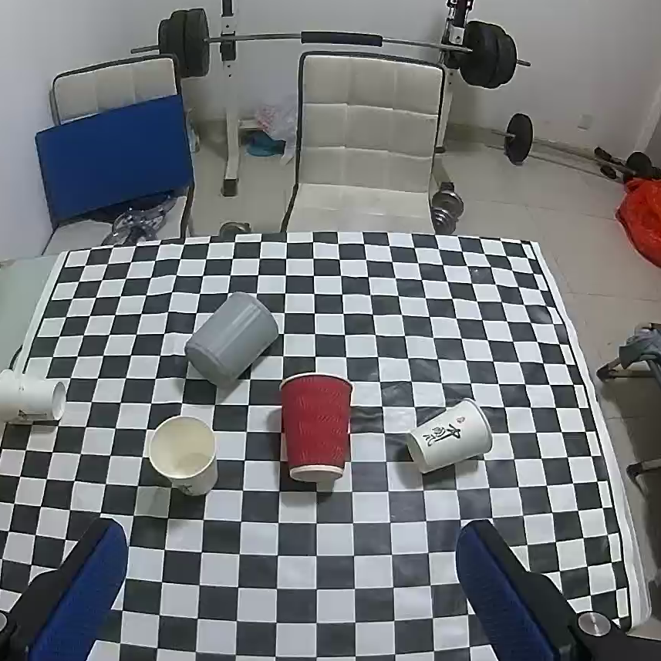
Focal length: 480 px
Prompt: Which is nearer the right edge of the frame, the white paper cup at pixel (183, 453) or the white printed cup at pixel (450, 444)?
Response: The white printed cup.

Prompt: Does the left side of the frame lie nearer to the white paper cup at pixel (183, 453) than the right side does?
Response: Yes.

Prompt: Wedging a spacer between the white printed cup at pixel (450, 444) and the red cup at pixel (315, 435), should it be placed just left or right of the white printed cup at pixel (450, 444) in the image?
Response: Left.

